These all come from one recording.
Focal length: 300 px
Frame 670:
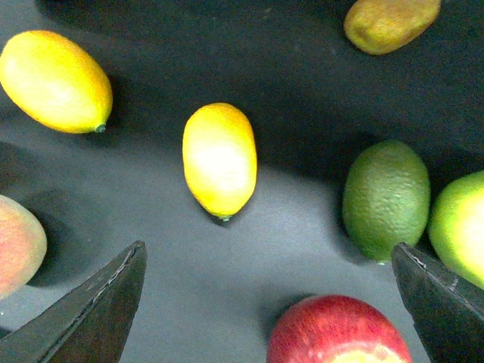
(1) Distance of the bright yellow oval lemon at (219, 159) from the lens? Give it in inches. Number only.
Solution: 8.1
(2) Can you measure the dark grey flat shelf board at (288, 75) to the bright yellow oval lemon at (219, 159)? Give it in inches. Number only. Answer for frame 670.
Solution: 4.6
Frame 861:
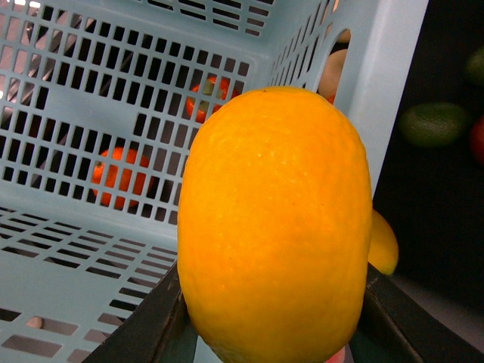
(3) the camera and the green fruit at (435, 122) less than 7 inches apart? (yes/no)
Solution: no
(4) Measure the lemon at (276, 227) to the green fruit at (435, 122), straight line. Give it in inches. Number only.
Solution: 16.6
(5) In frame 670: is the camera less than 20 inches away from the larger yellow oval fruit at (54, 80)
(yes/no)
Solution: yes
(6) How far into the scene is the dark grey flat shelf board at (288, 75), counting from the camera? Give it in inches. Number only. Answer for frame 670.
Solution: 10.6
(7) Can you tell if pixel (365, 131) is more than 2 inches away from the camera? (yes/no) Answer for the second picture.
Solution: yes
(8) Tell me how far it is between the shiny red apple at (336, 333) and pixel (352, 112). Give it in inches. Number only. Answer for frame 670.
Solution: 7.0
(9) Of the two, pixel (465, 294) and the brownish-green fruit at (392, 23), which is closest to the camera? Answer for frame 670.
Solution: pixel (465, 294)
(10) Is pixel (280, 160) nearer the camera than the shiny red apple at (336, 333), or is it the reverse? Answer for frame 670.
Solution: shiny red apple at (336, 333)
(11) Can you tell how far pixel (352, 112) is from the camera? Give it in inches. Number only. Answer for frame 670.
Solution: 10.2
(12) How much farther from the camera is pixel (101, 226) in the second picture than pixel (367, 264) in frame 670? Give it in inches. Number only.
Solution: 2.3
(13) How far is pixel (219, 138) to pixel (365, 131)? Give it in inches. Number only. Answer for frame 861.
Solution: 2.9
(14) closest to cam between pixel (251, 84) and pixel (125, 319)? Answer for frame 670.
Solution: pixel (125, 319)
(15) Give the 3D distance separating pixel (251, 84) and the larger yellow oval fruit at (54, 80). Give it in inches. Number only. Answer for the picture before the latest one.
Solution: 6.0
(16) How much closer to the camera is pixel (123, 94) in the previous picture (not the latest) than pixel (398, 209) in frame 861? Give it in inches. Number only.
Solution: 5.1
